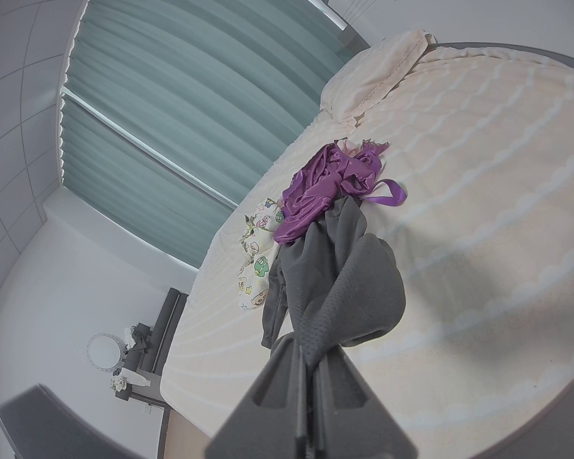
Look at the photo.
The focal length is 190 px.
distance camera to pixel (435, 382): 11.4 cm.
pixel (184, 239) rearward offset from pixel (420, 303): 236.9 cm.
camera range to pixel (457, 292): 14.2 cm.
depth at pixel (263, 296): 43.7 cm.
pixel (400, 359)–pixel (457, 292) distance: 8.9 cm.
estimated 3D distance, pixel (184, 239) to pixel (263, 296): 250.8 cm.
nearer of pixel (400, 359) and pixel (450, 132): Pixel (400, 359).
